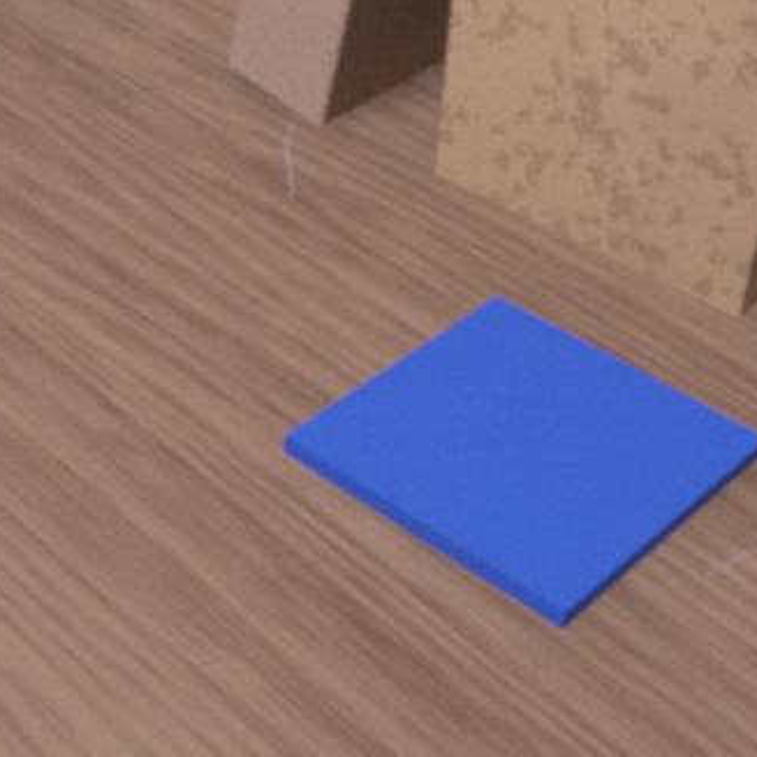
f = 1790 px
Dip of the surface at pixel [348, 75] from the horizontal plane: 80 degrees
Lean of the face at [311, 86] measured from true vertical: 0 degrees
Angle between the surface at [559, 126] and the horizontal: 90 degrees
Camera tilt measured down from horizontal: 38 degrees
